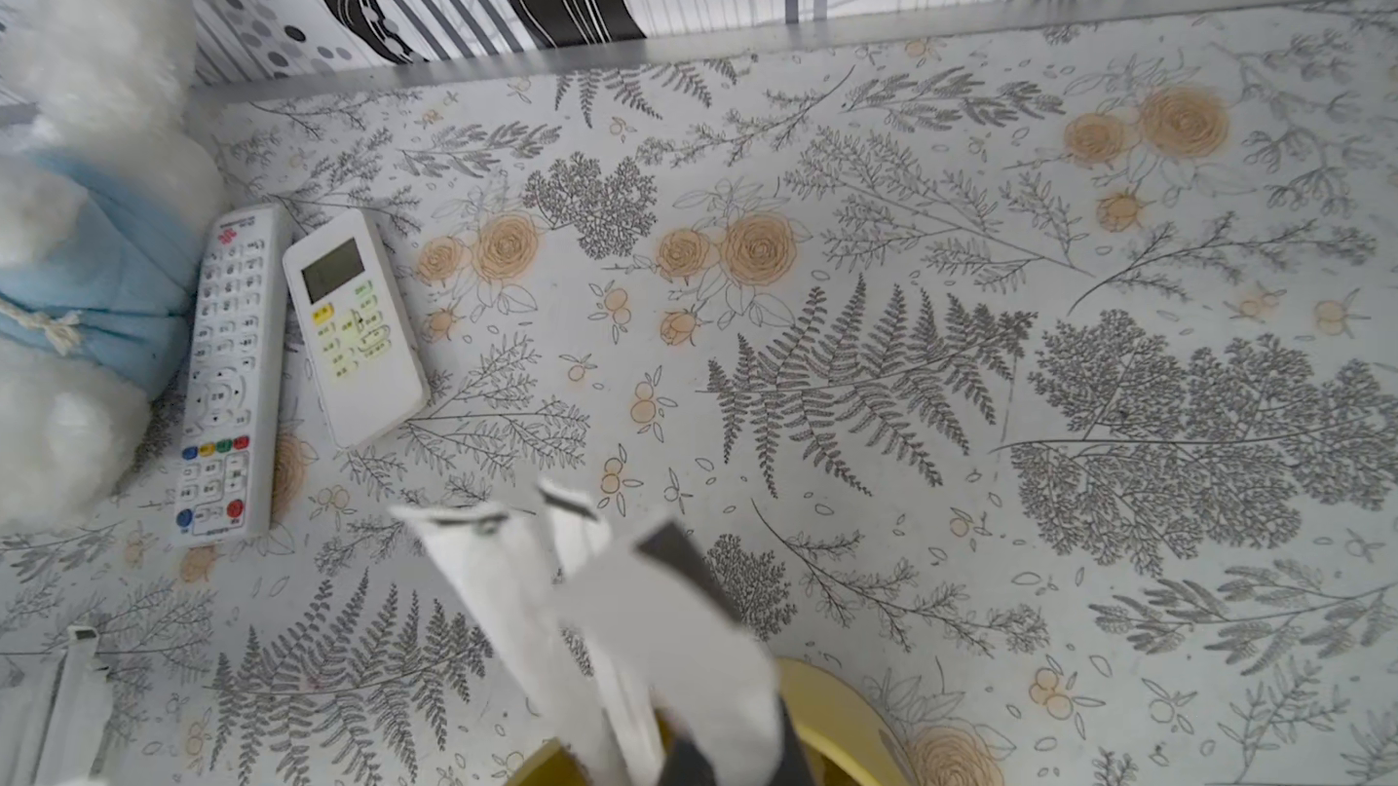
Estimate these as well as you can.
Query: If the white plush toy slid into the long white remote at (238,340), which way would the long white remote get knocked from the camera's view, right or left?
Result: Right.
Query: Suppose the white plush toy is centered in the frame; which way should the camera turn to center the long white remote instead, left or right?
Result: Right.
